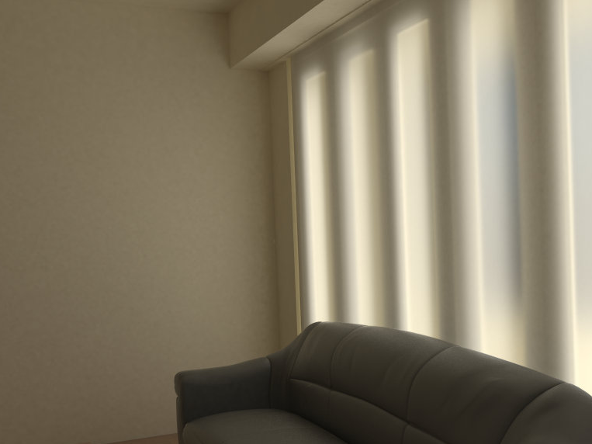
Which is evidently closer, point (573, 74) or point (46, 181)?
point (573, 74)

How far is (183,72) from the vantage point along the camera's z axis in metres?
4.91

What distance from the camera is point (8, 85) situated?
14.6 ft

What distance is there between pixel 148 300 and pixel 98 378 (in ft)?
2.05

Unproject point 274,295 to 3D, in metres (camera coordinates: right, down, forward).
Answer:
(-0.16, 0.55, 5.15)

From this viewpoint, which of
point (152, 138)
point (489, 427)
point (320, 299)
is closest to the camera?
point (489, 427)

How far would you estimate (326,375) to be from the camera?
3414 mm

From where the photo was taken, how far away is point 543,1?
2.62 m

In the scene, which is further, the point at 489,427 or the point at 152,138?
the point at 152,138

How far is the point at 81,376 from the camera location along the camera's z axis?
4570 millimetres

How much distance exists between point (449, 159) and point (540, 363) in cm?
99

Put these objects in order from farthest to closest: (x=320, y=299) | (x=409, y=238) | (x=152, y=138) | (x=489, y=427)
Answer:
1. (x=152, y=138)
2. (x=320, y=299)
3. (x=409, y=238)
4. (x=489, y=427)

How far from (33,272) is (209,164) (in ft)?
4.67

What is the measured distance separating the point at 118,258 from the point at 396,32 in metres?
2.40

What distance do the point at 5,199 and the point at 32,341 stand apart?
37.1 inches

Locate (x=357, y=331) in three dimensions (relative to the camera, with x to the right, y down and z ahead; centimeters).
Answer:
(30, 54, 341)

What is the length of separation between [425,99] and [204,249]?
221cm

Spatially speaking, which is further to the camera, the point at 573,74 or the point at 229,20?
the point at 229,20

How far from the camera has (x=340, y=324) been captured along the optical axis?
3641 mm

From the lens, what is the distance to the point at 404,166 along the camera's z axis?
350 cm

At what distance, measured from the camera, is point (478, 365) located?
8.40 feet

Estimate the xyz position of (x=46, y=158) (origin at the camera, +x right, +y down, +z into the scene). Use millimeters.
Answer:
(-1652, -418, 4517)

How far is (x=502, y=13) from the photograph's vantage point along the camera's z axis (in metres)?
2.82
